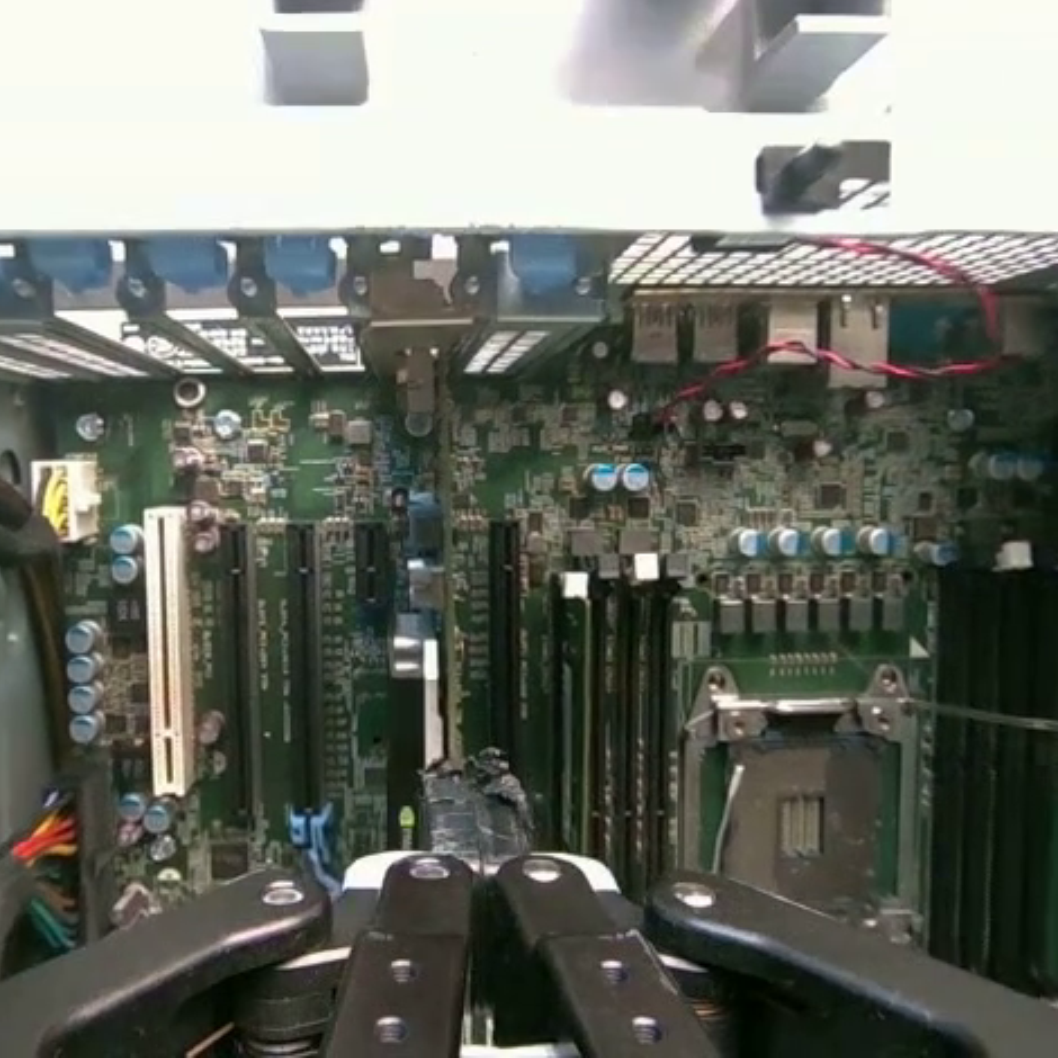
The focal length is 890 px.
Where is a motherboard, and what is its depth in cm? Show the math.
Location: (595, 572)
Edge pixels: (68, 595), (936, 627)
Size in the image = √((936 − 68)² + (627 − 595)²) = 869 px
Real size ≈ 27.3 cm
Distance from the camera = focal length × real size ÷ size in the image = 890 × 27.3 ÷ 869 = 28.0 cm
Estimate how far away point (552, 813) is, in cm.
27.8
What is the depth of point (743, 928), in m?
0.095
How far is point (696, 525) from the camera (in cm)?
27.7
